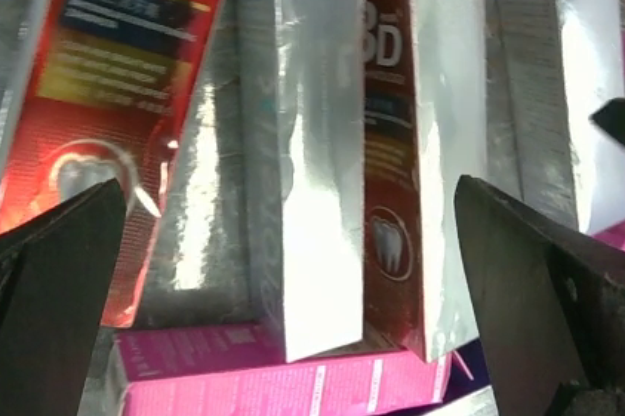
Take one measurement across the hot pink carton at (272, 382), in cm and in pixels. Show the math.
Actual size ≈ 16.3 cm
Opposite edges: (106, 393), (449, 371)
Apparent size = √((449 − 106)² + (393 − 371)²) = 344 px
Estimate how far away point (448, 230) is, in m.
0.243
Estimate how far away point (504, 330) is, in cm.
11.5
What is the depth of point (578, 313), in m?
0.085
